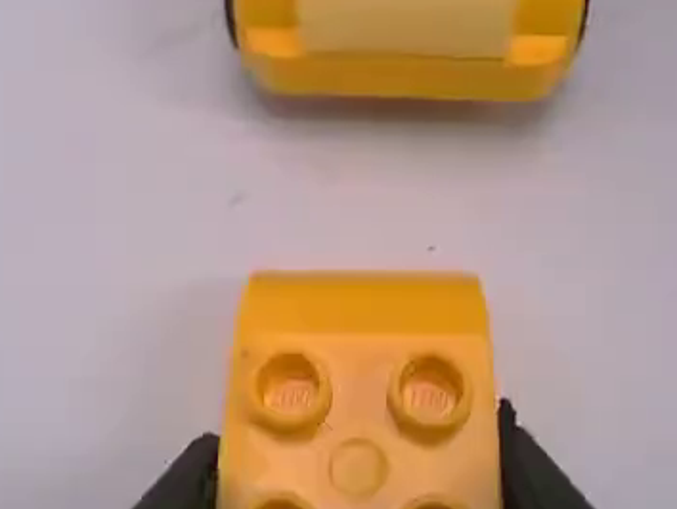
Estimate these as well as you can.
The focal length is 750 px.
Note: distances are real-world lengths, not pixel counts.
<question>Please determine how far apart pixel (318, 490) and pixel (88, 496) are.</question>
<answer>I get 41 millimetres.</answer>
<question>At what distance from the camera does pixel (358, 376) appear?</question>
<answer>I'd say 88 millimetres.</answer>
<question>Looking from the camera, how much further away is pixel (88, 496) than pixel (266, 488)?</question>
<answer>It's 23 millimetres farther away.</answer>
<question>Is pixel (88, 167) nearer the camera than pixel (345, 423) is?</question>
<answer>nope</answer>
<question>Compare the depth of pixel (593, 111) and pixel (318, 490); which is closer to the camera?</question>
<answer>Pixel (318, 490) is closer.</answer>
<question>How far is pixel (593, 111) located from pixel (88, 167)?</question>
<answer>Best guess: 91 millimetres.</answer>
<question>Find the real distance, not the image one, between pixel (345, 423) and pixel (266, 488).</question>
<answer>Best guess: 11 millimetres.</answer>
